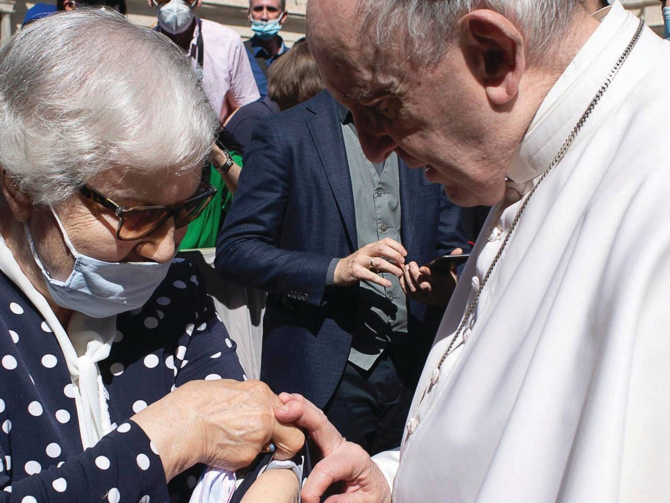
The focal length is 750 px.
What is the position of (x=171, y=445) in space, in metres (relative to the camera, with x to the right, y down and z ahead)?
(-0.36, 0.43, 1.66)

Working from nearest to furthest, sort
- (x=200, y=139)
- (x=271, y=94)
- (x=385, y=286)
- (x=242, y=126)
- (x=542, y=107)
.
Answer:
(x=542, y=107)
(x=200, y=139)
(x=385, y=286)
(x=271, y=94)
(x=242, y=126)

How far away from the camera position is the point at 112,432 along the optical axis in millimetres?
1628

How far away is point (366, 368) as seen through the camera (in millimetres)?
2958

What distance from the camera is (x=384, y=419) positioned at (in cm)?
309

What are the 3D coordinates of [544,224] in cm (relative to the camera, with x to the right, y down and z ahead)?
(39, -5, 140)

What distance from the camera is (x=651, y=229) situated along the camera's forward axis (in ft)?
3.58

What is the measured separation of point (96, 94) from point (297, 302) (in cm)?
149

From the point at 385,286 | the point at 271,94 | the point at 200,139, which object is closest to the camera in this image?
the point at 200,139

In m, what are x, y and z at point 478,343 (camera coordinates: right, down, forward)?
(0.28, 0.18, 1.47)

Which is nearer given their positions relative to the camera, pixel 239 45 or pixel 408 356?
pixel 408 356

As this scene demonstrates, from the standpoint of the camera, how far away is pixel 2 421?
5.32ft

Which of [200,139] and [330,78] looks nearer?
[330,78]

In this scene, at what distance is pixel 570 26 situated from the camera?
140 centimetres

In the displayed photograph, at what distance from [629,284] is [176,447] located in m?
1.05

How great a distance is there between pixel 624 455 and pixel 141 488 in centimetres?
98

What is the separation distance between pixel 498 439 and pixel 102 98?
114 centimetres

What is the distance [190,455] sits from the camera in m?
1.70

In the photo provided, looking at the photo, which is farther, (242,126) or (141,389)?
(242,126)

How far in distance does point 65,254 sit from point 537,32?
1195mm

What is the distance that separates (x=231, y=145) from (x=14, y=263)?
2571 millimetres

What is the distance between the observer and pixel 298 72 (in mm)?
3814

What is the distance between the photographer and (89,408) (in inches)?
71.7
